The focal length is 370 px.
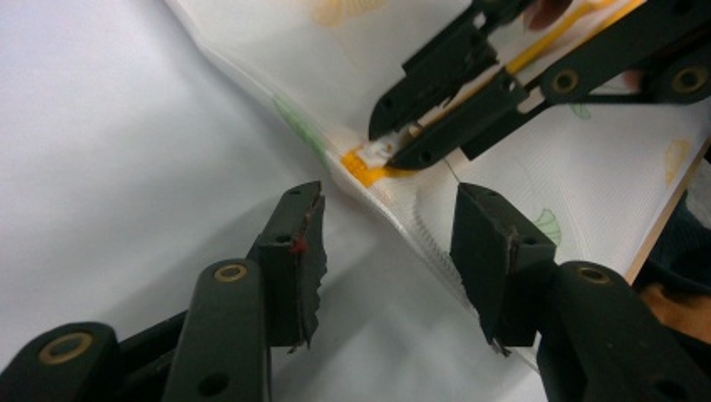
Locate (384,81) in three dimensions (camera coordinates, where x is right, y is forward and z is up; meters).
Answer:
(0.013, 0.162, 0.053)

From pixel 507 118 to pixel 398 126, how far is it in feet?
0.120

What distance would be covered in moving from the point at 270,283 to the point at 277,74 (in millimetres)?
99

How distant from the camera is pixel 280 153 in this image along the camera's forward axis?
129 millimetres

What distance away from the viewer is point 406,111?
0.420 feet

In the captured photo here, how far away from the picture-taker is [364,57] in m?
0.162

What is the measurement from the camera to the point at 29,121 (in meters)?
0.109

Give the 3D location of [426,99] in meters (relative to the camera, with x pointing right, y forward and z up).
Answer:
(0.024, 0.125, 0.035)

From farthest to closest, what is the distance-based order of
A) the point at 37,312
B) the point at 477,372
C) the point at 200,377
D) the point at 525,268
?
1. the point at 477,372
2. the point at 37,312
3. the point at 525,268
4. the point at 200,377

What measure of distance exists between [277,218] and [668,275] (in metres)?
0.393

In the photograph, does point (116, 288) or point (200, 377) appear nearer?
point (200, 377)

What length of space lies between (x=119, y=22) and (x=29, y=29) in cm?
2.6

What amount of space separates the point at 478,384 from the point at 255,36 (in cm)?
15.5

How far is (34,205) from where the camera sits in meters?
0.102

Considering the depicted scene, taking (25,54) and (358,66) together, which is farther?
(358,66)

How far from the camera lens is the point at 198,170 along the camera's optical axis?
0.393 ft

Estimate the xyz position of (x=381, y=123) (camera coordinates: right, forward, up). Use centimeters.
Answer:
(0.9, 13.2, 2.8)

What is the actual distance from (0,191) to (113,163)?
0.028 meters

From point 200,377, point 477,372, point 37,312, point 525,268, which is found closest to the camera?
point 200,377

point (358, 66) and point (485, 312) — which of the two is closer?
point (485, 312)

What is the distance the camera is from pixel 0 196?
100 mm

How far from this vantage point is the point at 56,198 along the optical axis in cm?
10.4

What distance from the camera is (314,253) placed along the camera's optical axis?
8.4 cm
